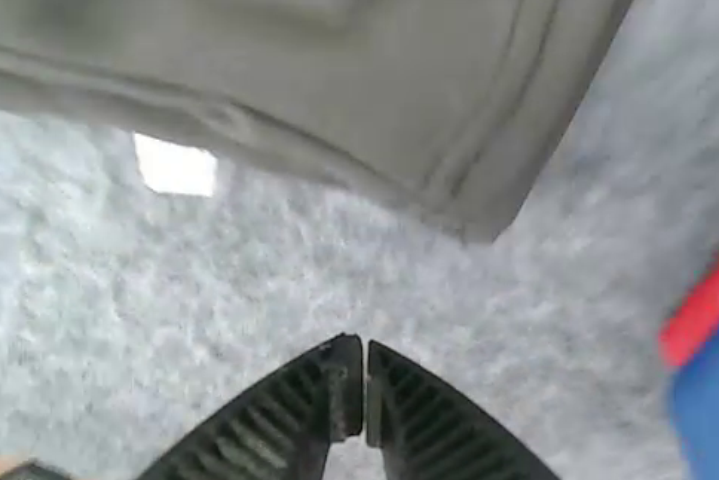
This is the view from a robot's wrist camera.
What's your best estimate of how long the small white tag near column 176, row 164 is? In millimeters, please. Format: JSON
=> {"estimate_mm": 20}
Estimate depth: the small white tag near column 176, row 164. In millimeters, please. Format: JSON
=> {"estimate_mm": 171}
